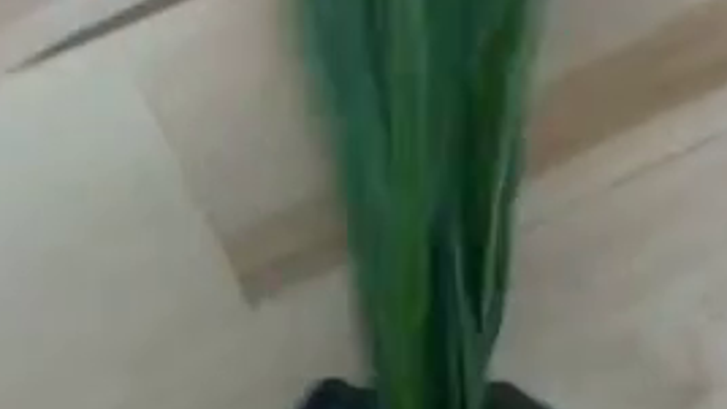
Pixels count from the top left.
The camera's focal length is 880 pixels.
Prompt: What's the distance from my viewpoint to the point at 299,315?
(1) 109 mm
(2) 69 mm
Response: 1

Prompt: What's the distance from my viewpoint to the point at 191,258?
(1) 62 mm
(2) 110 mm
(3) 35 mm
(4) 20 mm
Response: 2

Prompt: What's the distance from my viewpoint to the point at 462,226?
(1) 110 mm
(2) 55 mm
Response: 1

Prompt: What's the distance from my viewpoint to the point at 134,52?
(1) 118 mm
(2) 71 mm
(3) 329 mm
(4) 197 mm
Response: 1

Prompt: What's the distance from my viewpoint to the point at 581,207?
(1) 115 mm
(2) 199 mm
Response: 1

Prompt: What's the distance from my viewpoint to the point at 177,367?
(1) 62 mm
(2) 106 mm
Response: 2

